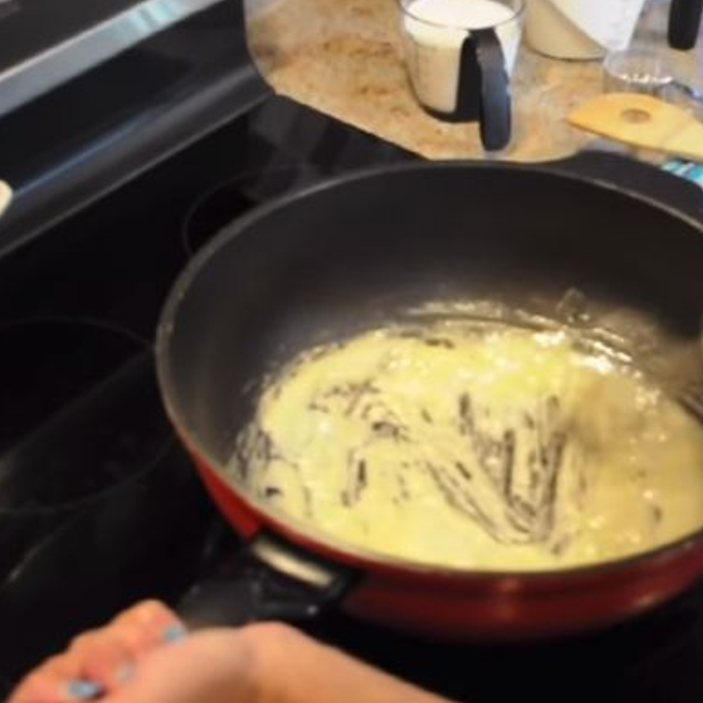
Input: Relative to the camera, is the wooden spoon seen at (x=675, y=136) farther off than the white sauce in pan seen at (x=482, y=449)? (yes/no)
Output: yes
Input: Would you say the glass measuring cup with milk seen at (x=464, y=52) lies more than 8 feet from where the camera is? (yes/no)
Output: no
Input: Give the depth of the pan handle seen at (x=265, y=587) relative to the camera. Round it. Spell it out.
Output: three feet
